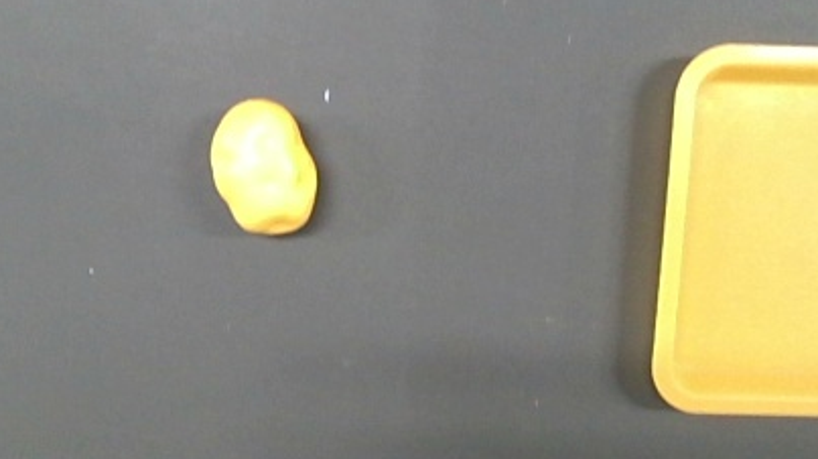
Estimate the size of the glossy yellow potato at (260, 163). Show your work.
True span ≈ 9.4 cm
Endpoints: (235, 107), (291, 233)
Span in pixels = sqrt((291 - 235)^2 + (233 - 107)^2) = 138 px
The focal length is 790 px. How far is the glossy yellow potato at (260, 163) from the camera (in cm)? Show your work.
Distance = focal length * true span / span in pixels = 790 * 9.4 / 138 = 53.8 cm
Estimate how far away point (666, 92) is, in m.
0.566
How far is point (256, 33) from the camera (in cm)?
56.2
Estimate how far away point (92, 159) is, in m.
0.575
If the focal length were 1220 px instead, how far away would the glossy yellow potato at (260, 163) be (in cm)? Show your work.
Distance = focal length * true span / span in pixels = 1220 * 9.4 / 138 = 83.1 cm
